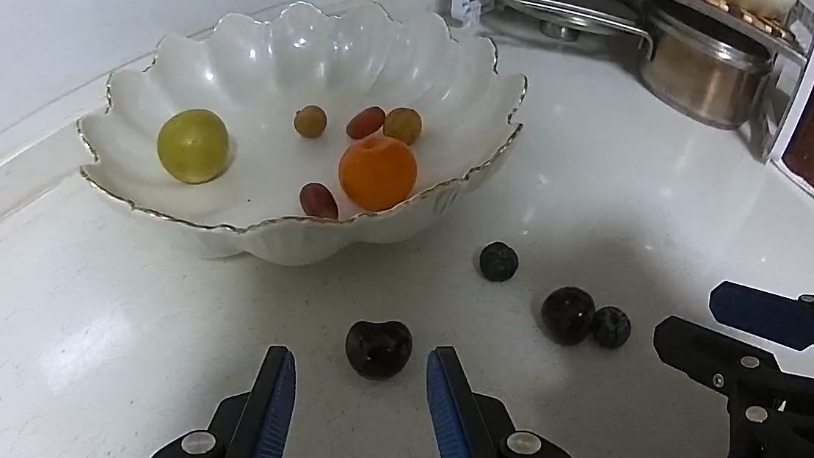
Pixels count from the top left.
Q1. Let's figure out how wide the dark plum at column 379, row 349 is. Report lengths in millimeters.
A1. Width-wise, the dark plum at column 379, row 349 comes in at 30mm.

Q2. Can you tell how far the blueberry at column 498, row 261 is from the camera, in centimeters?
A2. Along the camera's viewing axis, the blueberry at column 498, row 261 is 23.6cm out.

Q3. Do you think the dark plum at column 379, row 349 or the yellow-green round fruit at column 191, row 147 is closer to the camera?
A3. Between the dark plum at column 379, row 349 and the yellow-green round fruit at column 191, row 147, the one closer to the camera is the dark plum.

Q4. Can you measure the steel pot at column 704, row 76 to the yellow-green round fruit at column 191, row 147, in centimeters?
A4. From the steel pot at column 704, row 76 to the yellow-green round fruit at column 191, row 147 it is 46.8cm.

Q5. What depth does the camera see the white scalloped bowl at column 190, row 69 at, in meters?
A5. The z-distance from the camera to the white scalloped bowl at column 190, row 69 is 0.333m.

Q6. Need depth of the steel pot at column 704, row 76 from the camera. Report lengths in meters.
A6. The distance between the lens and the steel pot at column 704, row 76 is 0.334m.

